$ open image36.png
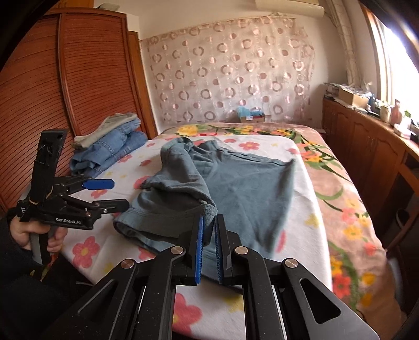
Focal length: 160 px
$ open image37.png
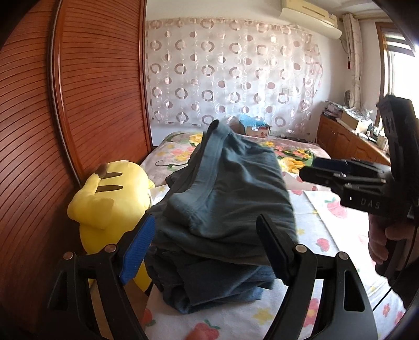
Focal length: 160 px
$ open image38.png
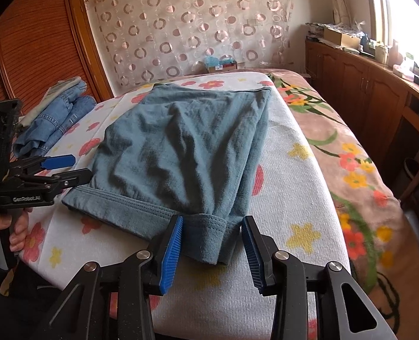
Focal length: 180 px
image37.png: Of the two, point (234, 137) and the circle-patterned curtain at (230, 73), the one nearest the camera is point (234, 137).
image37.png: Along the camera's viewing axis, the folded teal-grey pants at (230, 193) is 0.19m out.
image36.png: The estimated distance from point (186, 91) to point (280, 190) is 2.16m.
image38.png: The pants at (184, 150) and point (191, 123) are 0.05m apart.
